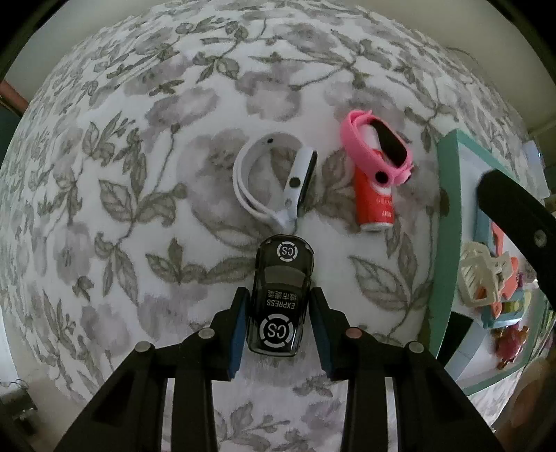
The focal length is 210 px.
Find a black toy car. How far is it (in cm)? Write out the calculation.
Pixel: (277, 311)
Edges: (252, 291), (307, 299)
Apparent size = √((307 - 252)² + (299 - 291)²) = 56 px
Physical size ≈ 3.0 cm
Depth = focal length · physical size / apparent size = 210 · 3.0 / 56 = 11.2 cm
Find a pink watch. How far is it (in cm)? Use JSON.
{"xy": [389, 167], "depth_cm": 10.7}
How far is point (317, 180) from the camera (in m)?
0.139
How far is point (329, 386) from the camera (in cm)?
12.6
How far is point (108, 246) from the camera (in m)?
0.131
